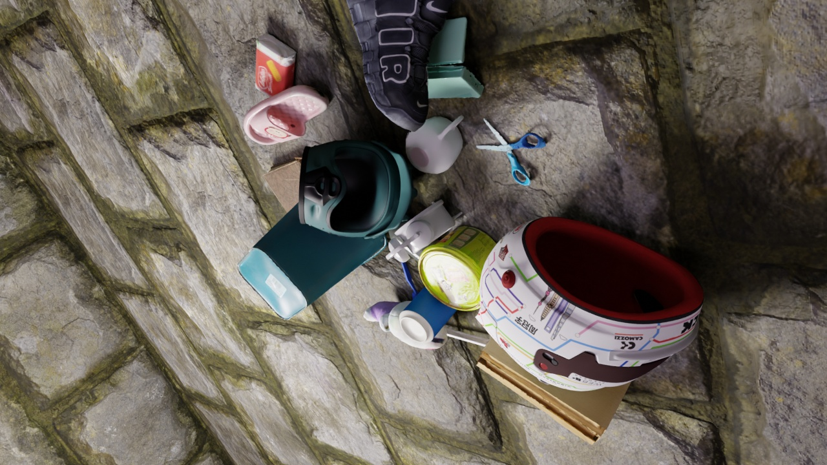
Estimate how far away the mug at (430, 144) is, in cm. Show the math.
Opposite edges: (405, 144), (462, 144)
Physical size across the line of sight ~ 9.4 cm
Apparent size = 462 - 405 = 57 px
Focal length ~ 590 px
Depth = focal length * physical size / apparent size = 590 * 9.4 / 57 = 97.3 cm
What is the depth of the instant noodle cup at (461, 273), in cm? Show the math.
Opposite edges: (468, 225), (447, 306)
Physical size across the line of sight ~ 15.3 cm
Apparent size = sqrt((468 - 447)**2 + (306 - 225)**2) = 84 px
Depth = focal length * physical size / apparent size = 590 * 15.3 / 84 = 107.5 cm
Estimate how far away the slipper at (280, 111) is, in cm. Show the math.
Opposite edges: (246, 134), (325, 97)
Physical size across the line of sight ~ 17.0 cm
Apparent size = sqrt((325 - 246)**2 + (134 - 97)**2) = 87 px
Depth = focal length * physical size / apparent size = 590 * 17.0 / 87 = 115.3 cm
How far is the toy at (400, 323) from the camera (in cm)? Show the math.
Opposite edges: (375, 303), (443, 344)
Physical size across the line of sight ~ 17.2 cm
Apparent size = sqrt((443 - 375)**2 + (344 - 303)**2) = 79 px
Depth = focal length * physical size / apparent size = 590 * 17.2 / 79 = 128.5 cm
